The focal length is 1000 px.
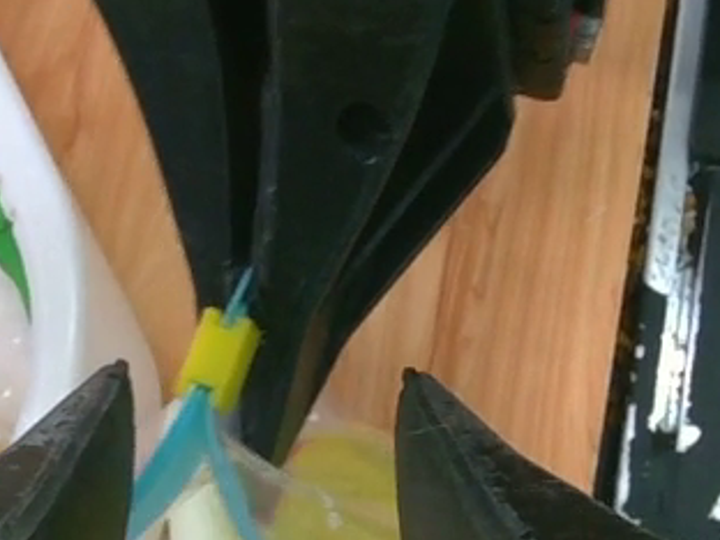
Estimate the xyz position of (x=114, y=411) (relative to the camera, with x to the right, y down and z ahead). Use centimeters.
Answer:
(-3.2, 1.8, 12.6)

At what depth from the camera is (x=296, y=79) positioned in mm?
126

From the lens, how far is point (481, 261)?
15.88 inches

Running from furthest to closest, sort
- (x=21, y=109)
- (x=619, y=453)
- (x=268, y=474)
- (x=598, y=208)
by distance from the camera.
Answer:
(x=598, y=208), (x=619, y=453), (x=21, y=109), (x=268, y=474)

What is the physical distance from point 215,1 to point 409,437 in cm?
6.2

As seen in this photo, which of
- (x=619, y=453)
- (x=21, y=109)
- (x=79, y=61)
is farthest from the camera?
(x=79, y=61)

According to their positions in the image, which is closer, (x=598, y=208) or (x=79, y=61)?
(x=598, y=208)

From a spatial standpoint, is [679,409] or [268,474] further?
[679,409]

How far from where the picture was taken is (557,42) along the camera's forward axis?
0.160m

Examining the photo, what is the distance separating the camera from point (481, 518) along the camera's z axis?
0.312 feet

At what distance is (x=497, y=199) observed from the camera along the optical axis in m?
0.409

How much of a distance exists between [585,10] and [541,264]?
0.243 meters

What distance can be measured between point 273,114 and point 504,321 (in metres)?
0.271

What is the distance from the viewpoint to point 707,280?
1.271 feet

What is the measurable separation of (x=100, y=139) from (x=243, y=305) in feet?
1.040

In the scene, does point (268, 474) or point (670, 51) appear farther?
point (670, 51)

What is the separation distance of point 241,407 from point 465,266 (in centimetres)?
25.0

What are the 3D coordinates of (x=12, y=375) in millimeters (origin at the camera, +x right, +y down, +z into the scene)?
(-150, 45, 419)

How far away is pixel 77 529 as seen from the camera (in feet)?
0.333

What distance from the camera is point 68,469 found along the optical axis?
101mm

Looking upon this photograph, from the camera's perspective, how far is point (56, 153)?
44.9 cm

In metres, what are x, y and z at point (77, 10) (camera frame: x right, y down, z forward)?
(-0.136, -0.125, 0.469)

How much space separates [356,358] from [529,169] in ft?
0.340
